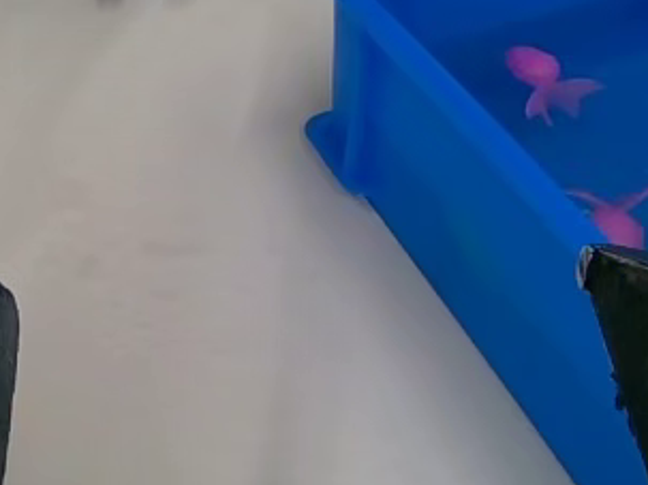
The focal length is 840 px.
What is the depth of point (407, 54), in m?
0.237
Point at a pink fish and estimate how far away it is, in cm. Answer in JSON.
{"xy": [533, 67], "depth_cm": 32.4}
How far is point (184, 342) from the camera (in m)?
0.281
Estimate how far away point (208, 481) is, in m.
0.248
